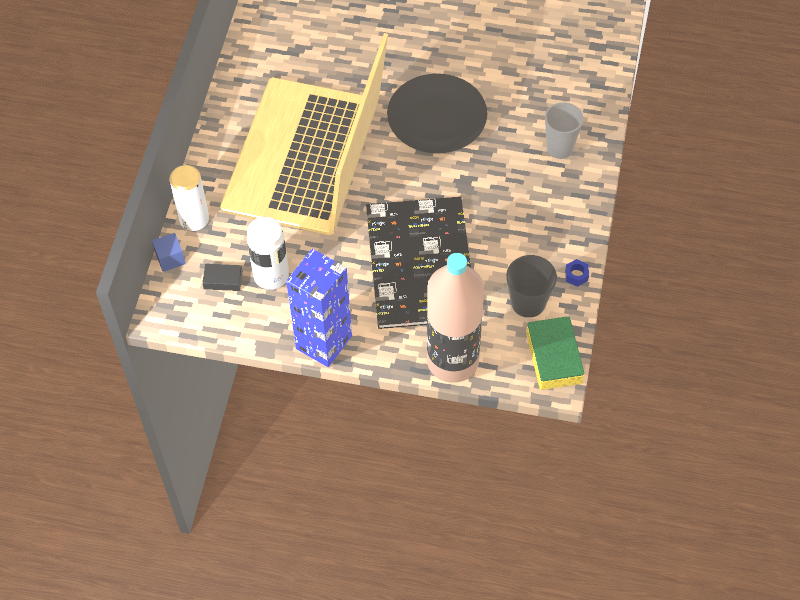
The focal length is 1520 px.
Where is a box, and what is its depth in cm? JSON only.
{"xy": [320, 307], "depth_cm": 239.3}
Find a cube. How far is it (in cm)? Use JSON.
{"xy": [168, 252], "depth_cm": 263.4}
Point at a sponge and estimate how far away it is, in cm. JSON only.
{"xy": [555, 353], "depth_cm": 253.0}
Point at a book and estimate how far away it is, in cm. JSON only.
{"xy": [411, 254], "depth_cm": 266.1}
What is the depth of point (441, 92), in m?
2.851
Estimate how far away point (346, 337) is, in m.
2.570
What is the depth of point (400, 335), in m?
2.593
